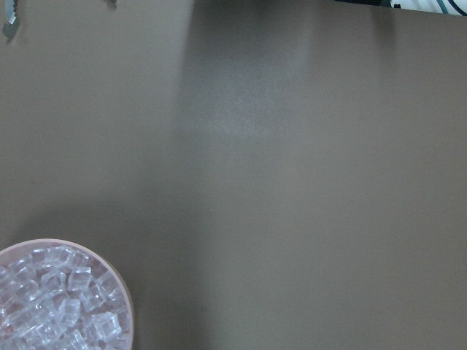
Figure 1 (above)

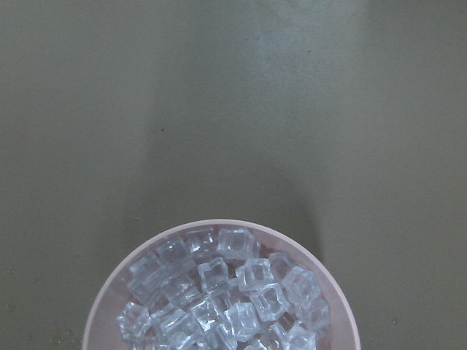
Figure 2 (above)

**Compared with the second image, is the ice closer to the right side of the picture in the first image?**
no

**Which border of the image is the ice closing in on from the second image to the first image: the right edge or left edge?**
left edge

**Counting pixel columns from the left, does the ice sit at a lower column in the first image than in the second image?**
yes

